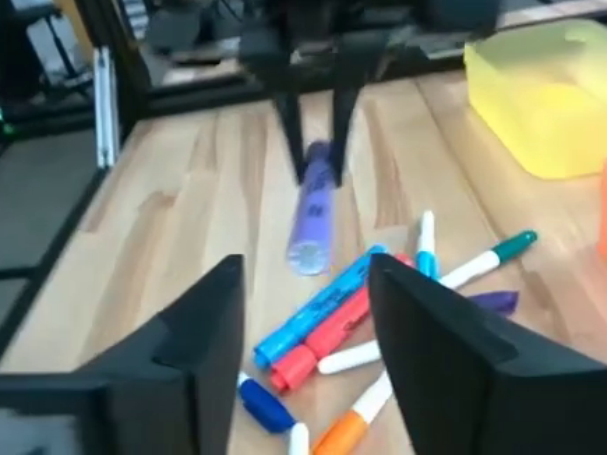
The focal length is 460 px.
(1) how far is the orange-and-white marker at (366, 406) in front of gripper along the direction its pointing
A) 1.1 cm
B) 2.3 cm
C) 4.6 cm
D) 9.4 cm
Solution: D
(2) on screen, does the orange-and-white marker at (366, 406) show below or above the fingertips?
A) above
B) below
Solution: B
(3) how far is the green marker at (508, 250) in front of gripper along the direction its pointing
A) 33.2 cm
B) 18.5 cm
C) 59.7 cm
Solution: B
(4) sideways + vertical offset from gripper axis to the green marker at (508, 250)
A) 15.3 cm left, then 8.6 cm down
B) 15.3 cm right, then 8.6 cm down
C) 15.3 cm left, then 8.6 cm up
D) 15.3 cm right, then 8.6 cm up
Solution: B
